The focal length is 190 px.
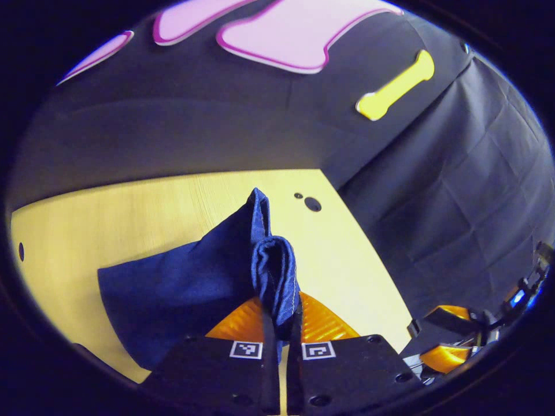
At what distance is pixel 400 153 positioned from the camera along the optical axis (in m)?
0.534

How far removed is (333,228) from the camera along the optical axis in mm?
452

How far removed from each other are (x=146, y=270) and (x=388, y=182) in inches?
30.09

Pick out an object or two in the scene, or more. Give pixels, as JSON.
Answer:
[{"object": "cloth", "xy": [175, 294]}, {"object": "denim", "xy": [274, 271]}]

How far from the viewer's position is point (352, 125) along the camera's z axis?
339 mm

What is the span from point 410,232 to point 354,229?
0.321 meters

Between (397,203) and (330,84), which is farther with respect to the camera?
(397,203)

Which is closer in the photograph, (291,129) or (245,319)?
(245,319)

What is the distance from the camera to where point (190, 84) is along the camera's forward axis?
0.140 m

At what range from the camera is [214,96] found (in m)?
0.173

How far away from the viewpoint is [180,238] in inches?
11.13

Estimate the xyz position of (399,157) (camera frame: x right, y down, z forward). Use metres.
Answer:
(0.440, -0.212, 0.541)

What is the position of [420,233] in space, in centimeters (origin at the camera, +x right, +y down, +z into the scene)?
(54.8, 10.9, 54.9)

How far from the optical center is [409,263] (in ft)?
1.955

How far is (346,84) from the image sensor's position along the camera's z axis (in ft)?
0.705

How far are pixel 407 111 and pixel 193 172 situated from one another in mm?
557

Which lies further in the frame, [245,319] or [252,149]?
[252,149]

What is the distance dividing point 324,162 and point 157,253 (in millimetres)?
464
